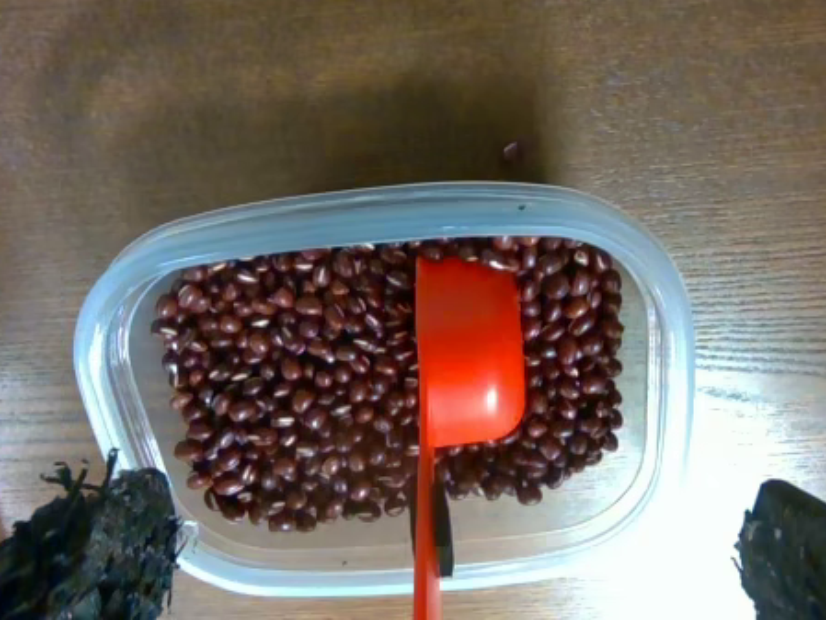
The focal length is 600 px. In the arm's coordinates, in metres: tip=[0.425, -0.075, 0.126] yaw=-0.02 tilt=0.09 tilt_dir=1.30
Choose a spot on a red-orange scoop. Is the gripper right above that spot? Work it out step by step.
Red-orange scoop: pixel (466, 295)
Where the gripper would land: (463, 333)
Gap right in the picture ~ 0.001 m
Gap up in the picture ~ 0.008 m
Picture right, in the arm's axes = (cos(yaw), sin(yaw)) = (cos(-0.02), sin(-0.02)) = (1.000, -0.020)
Picture up, in the arm's axes = (-sin(yaw), cos(yaw)) = (0.020, 1.000)
Move = gap right * picture right + gap up * picture up = 0.001 * (1.000, -0.020) + 0.008 * (0.020, 1.000) = (0.001, 0.008) m
Goal = tip + move = (0.425, -0.075) + (0.001, 0.008) = (0.426, -0.067) m
Length of the move = sqrt(0.001**2 + 0.008**2) = 0.008 m
Lined up (within 0.02 m)? 0.008 < 0.02, so yes
